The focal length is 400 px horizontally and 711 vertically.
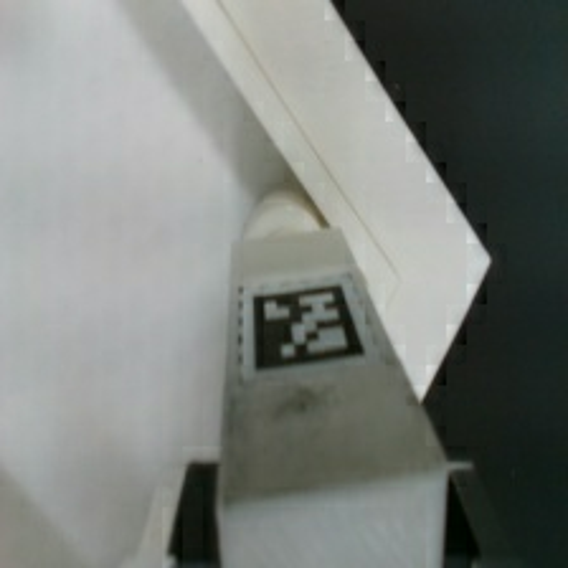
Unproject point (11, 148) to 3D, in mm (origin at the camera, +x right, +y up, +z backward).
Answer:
(-99, 26, -144)

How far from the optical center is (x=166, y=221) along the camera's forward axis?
0.148 meters

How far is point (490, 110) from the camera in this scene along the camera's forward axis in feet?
0.483

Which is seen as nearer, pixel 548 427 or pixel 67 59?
pixel 67 59

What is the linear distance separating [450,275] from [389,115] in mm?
34

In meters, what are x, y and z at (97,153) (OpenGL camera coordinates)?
(-0.068, 0.025, -0.144)

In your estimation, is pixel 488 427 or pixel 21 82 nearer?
pixel 21 82

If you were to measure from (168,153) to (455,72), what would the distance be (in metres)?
0.105

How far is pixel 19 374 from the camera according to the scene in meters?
0.153

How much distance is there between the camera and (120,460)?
0.158 m

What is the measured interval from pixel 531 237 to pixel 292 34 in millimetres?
103

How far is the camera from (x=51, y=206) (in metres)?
0.146

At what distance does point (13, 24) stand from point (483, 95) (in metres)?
0.167

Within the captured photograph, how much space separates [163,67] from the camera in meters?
0.141

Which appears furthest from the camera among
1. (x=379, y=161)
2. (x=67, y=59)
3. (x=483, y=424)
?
(x=483, y=424)

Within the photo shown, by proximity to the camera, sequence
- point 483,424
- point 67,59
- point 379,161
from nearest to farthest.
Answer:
point 379,161 < point 67,59 < point 483,424

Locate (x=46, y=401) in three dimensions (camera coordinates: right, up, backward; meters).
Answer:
(-0.093, -0.027, -0.155)

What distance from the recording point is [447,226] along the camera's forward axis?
122 mm

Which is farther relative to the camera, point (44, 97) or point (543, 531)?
point (543, 531)

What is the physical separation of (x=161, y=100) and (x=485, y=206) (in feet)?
0.398

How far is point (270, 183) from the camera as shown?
146mm

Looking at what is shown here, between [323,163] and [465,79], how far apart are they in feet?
0.210

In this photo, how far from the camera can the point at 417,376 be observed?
5.04 inches
